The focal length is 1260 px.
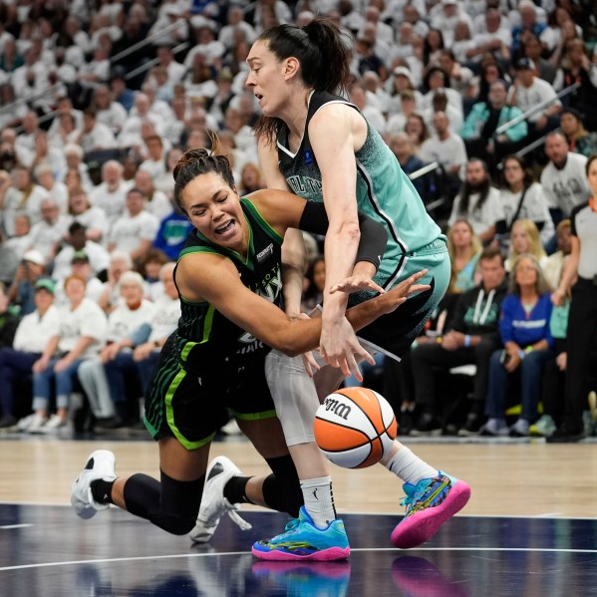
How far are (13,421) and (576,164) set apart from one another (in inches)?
230

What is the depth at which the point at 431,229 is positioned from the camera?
173 inches

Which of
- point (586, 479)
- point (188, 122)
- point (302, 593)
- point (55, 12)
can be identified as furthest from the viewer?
point (55, 12)

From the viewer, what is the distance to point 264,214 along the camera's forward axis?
14.1 ft

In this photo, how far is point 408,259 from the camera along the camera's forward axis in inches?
169

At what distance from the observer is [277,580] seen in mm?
3838

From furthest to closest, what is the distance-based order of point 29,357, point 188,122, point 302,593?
point 188,122 > point 29,357 > point 302,593

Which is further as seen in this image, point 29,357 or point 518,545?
point 29,357

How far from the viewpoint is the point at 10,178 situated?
1540 cm

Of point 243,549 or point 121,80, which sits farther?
point 121,80

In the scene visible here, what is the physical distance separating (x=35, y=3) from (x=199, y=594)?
1750 centimetres

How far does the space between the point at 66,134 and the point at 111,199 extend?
284 cm

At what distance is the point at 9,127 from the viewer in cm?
1828

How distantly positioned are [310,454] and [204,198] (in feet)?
3.05

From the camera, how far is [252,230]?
14.0 ft

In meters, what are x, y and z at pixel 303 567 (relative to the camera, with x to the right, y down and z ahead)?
(0.02, 0.88, 4.11)

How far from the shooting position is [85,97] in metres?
17.9

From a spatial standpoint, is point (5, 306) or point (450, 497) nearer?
point (450, 497)

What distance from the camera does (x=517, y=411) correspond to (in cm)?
1029

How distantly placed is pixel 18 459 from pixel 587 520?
4909 mm

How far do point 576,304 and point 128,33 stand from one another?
441 inches

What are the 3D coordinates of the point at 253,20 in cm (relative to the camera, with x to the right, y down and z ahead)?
(-64, -396, 1790)

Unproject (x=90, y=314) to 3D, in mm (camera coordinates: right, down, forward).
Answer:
(-2011, 154, 12140)
